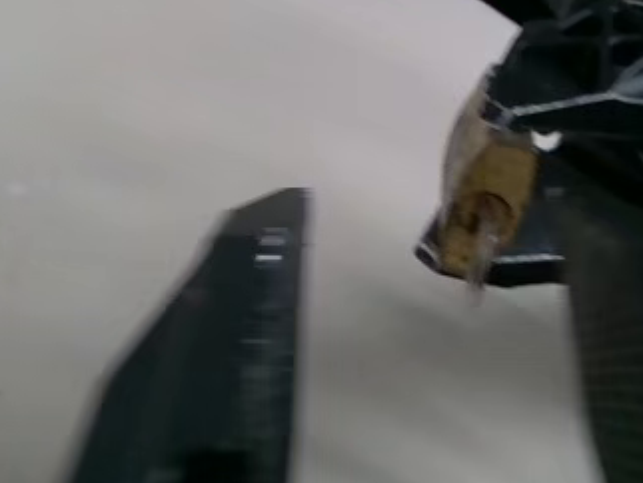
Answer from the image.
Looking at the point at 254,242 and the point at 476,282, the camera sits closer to the point at 254,242.
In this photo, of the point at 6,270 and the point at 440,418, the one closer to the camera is the point at 6,270.
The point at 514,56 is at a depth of 11.6 cm.
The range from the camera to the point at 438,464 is 26.3 cm.
